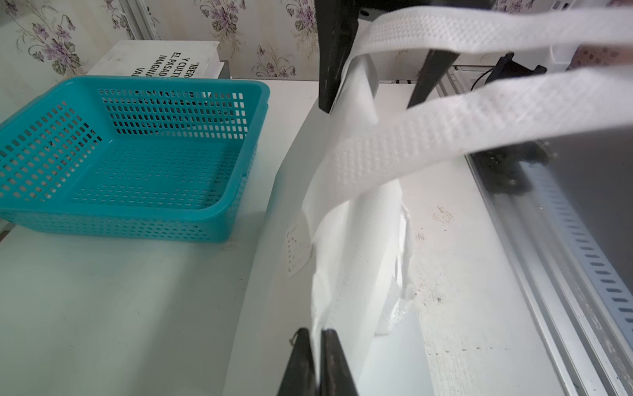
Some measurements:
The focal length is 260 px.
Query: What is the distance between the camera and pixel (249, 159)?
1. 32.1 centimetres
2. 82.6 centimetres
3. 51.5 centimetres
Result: 1
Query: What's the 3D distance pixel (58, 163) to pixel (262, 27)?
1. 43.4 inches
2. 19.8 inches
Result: 2
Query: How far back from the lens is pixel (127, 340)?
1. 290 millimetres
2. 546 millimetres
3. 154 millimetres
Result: 1
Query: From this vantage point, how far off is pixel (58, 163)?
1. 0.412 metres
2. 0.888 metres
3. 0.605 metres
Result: 1
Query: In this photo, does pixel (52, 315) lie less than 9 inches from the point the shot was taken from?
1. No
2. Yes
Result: 1
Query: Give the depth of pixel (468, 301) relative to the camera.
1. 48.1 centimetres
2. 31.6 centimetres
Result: 2
